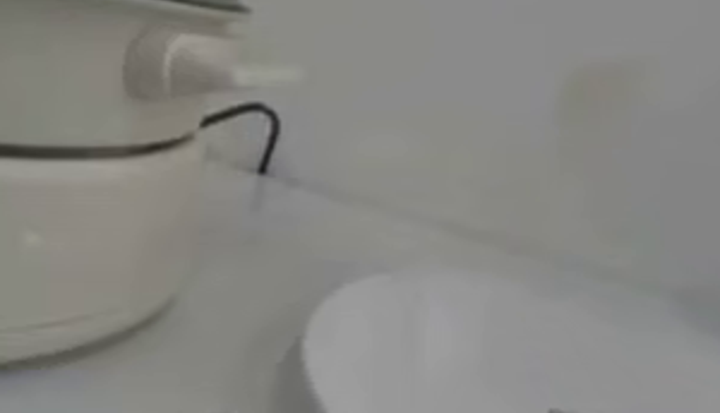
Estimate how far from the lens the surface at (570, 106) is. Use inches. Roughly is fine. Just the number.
26
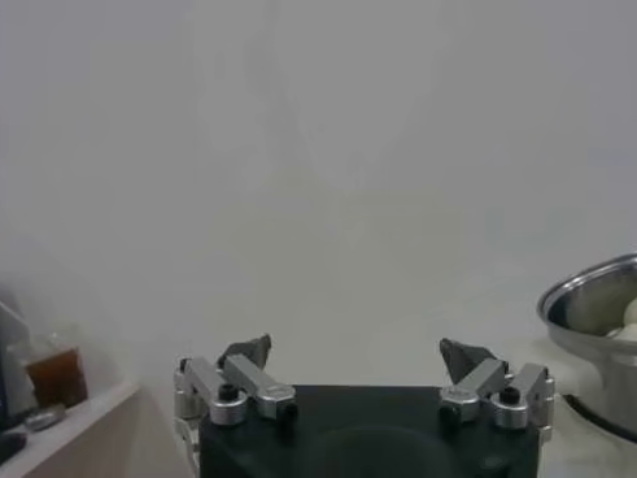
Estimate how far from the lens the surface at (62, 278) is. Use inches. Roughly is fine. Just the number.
29
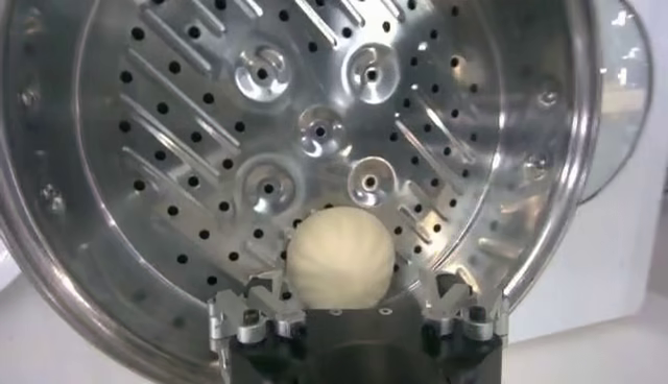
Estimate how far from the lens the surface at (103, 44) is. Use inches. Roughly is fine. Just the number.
7
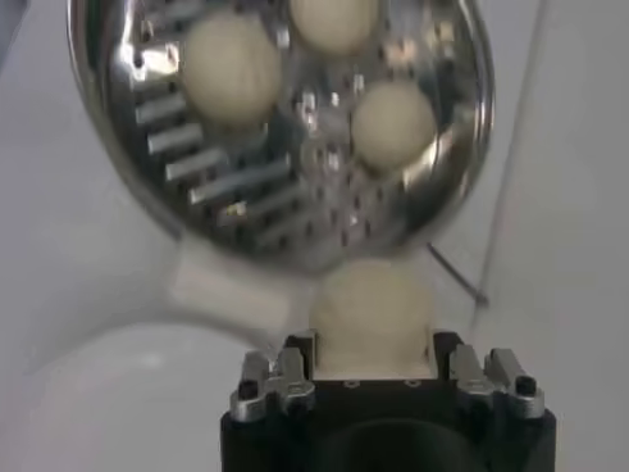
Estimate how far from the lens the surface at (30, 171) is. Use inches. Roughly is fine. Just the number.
17
